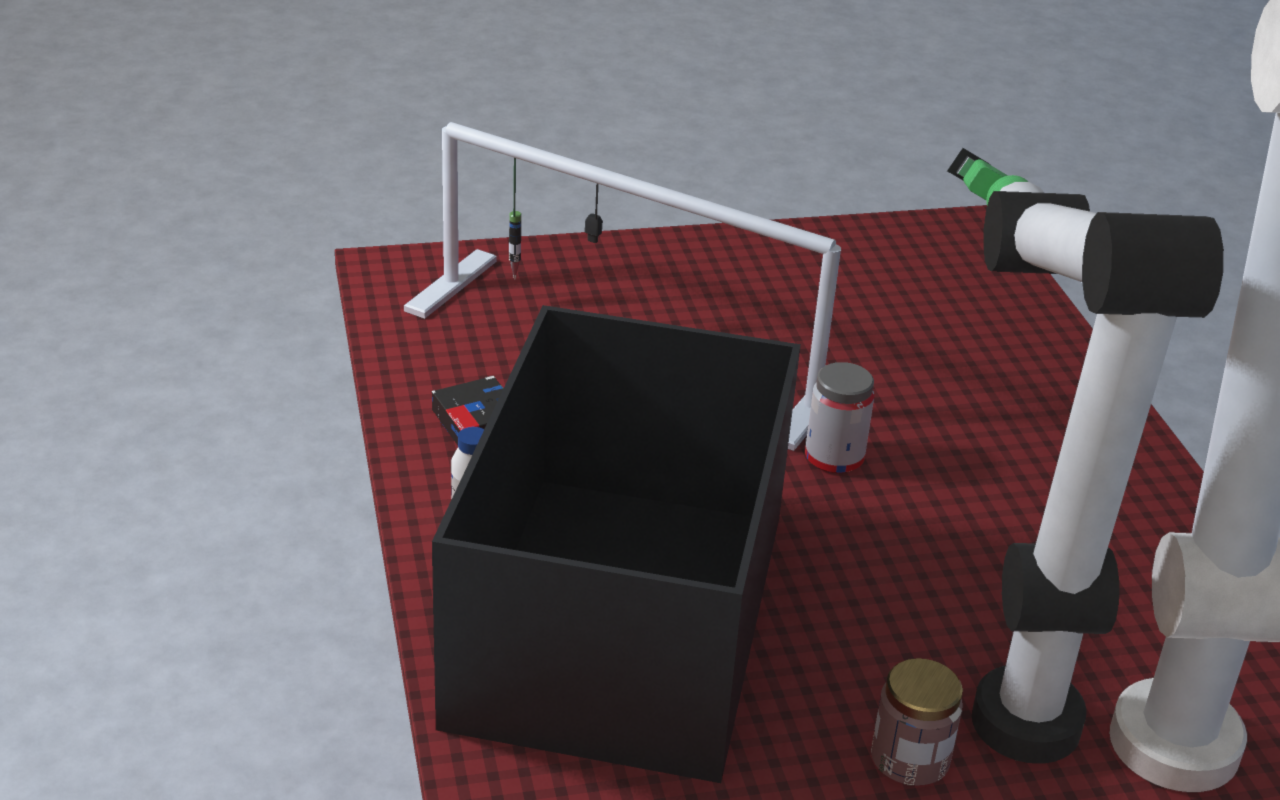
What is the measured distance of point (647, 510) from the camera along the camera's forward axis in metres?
1.87

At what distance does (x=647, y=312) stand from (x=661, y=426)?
387 millimetres

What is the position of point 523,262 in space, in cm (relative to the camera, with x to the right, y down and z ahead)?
(-14.8, -17.5, 227.3)

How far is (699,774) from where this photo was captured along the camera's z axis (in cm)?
156.7

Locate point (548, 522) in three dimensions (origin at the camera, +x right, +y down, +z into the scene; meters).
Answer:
(-0.095, 0.127, 1.846)

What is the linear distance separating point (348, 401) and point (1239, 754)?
2.24 m

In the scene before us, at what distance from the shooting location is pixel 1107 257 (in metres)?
1.30

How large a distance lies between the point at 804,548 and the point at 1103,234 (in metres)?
0.61

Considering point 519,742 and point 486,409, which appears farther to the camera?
point 486,409

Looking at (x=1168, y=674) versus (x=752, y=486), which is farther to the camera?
(x=752, y=486)

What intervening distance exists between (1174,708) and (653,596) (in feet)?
1.59

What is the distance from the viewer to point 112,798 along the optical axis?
2.65 meters

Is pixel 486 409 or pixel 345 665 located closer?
pixel 486 409

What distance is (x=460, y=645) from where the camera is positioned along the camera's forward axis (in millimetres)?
1536

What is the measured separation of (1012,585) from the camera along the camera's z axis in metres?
1.54

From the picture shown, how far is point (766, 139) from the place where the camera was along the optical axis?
4525 mm

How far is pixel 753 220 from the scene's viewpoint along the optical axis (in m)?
1.94
